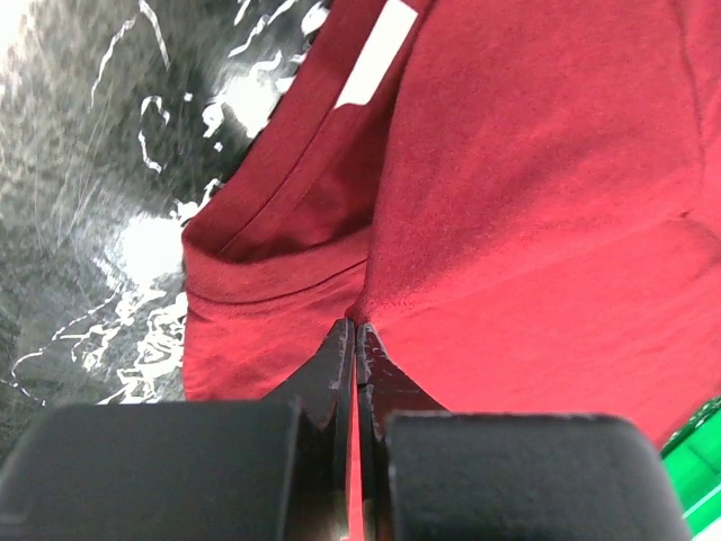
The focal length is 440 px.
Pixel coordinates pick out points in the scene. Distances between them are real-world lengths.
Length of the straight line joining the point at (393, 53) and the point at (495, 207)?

7.7 cm

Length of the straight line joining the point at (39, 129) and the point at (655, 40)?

24.1 cm

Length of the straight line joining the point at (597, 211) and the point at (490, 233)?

6.9 cm

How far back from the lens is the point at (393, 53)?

The camera is 14.9 cm from the point at (393, 53).

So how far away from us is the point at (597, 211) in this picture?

That's 21.9 cm.

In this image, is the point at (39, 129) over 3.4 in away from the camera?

Yes.

